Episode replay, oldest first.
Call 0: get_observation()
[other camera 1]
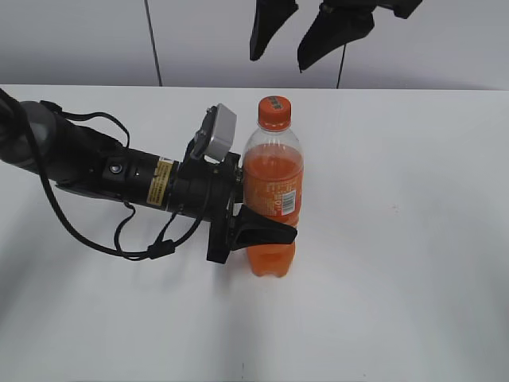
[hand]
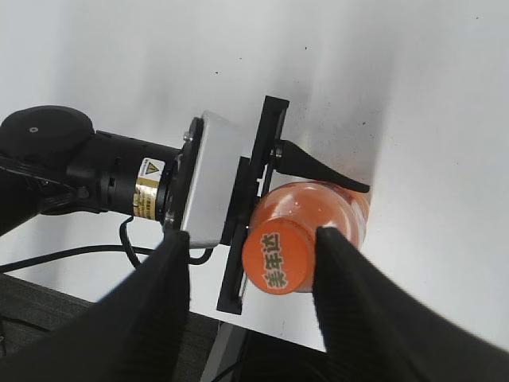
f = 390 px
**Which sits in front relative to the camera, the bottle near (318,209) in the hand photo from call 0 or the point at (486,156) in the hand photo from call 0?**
The bottle near (318,209) in the hand photo from call 0.

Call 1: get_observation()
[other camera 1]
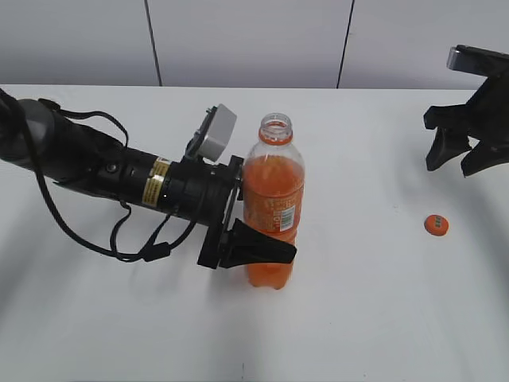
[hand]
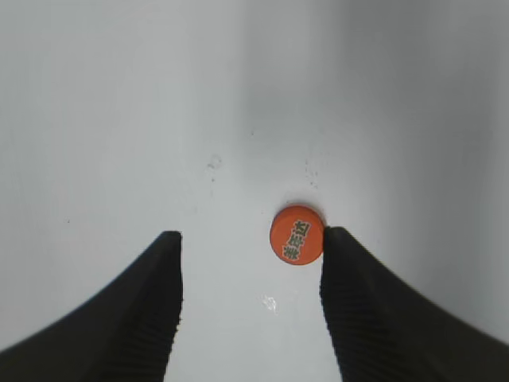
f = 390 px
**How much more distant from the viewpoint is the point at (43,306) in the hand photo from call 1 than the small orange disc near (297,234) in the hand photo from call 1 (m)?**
~0.053 metres.

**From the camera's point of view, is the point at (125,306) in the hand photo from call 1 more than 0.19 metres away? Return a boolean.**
False

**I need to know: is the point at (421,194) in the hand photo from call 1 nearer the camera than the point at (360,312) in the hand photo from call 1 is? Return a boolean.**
False

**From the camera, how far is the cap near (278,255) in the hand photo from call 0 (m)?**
~0.158 metres.

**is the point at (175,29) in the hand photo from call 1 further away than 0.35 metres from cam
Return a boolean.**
False

